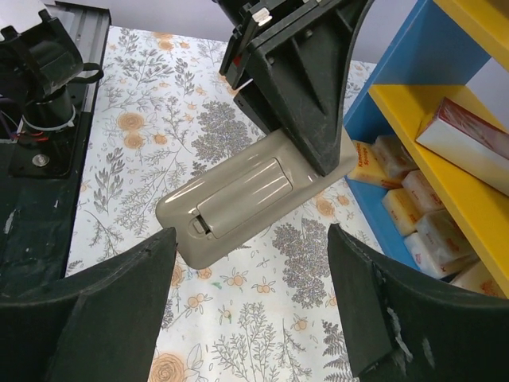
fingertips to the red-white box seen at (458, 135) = 0.331 metres
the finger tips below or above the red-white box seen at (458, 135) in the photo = below
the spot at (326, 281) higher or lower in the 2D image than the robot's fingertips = lower
